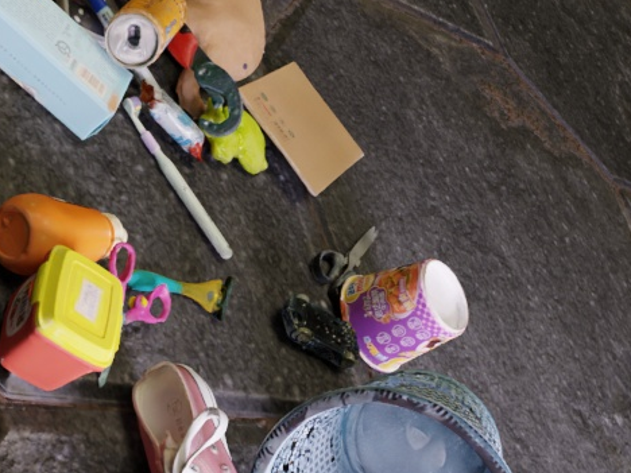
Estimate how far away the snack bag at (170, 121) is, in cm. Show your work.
Endpoints: (137, 77), (203, 149)
True size: about 10.0 cm
Apparent size = sqrt((203 - 137)^2 + (149 - 77)^2) = 98 px
Focal length: about 1240 px
Distance from the camera = focal length * true size / apparent size = 1240 * 10.0 / 98 = 126.5 cm
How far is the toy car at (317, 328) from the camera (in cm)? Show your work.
Endpoints: (278, 312), (357, 356)
True size: about 9.1 cm
Apparent size = sqrt((357 - 278)^2 + (356 - 312)^2) = 90 px
Distance from the camera = focal length * true size / apparent size = 1240 * 9.1 / 90 = 125.4 cm
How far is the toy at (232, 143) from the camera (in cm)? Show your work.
Endpoints: (207, 102), (266, 169)
True size: about 9.5 cm
Apparent size = sqrt((266 - 207)^2 + (169 - 102)^2) = 89 px
Distance from the camera = focal length * true size / apparent size = 1240 * 9.5 / 89 = 132.4 cm
